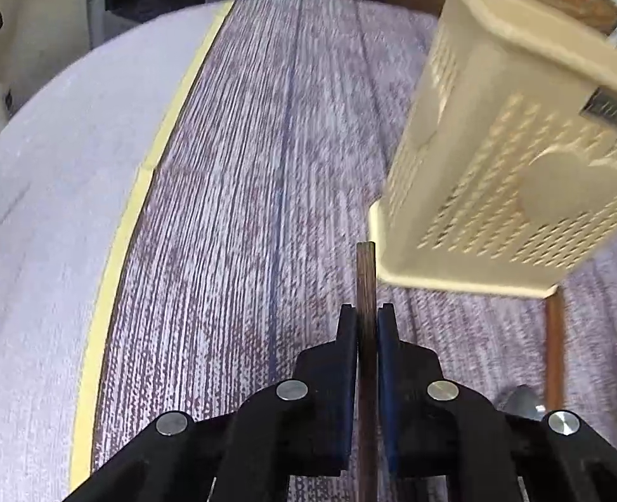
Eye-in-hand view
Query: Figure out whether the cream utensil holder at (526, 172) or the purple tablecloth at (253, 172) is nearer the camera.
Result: The cream utensil holder
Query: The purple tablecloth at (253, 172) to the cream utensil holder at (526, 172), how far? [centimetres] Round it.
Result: 17 centimetres
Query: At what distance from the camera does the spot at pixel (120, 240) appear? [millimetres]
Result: 207 millimetres
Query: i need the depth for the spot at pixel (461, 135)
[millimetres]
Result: 129 millimetres
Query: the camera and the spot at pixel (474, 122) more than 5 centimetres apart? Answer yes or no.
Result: Yes
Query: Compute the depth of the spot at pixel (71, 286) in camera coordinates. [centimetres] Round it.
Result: 19 centimetres
